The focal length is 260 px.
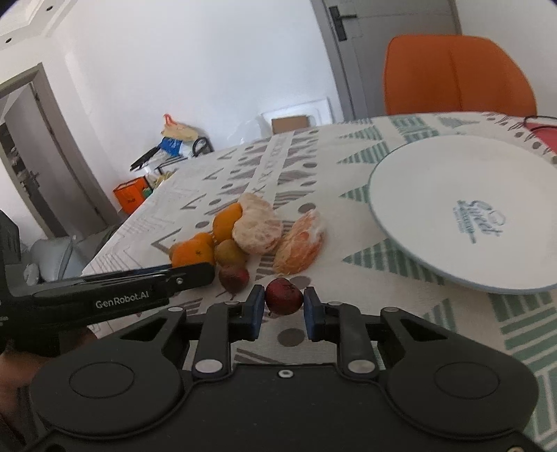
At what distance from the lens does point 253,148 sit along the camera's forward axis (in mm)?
468

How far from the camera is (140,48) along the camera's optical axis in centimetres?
137.3

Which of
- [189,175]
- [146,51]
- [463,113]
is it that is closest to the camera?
[463,113]

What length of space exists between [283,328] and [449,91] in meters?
0.721

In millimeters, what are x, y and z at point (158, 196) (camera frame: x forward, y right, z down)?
(446, -240, -64)

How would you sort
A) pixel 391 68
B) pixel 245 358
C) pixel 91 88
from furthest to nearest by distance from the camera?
pixel 91 88
pixel 391 68
pixel 245 358

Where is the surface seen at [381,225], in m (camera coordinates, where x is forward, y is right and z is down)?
(0.163, 0.062, -0.003)

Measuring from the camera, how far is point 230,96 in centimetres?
158.2

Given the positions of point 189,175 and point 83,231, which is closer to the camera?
point 189,175

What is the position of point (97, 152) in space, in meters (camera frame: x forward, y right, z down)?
(2.040, -1.903, -0.786)

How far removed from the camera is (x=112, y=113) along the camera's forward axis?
1769mm

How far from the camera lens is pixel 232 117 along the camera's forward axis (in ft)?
5.519

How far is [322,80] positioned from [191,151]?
991mm

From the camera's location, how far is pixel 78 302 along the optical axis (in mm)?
93

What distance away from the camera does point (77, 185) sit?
82.34 inches

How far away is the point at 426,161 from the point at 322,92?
4.813 feet

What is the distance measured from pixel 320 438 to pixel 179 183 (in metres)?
0.491

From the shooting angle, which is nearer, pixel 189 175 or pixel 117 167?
pixel 189 175

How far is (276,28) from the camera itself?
122.8 centimetres

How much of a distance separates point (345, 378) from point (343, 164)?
291 millimetres

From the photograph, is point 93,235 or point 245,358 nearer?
point 245,358

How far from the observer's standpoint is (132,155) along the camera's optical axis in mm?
2034

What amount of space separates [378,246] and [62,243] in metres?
1.730
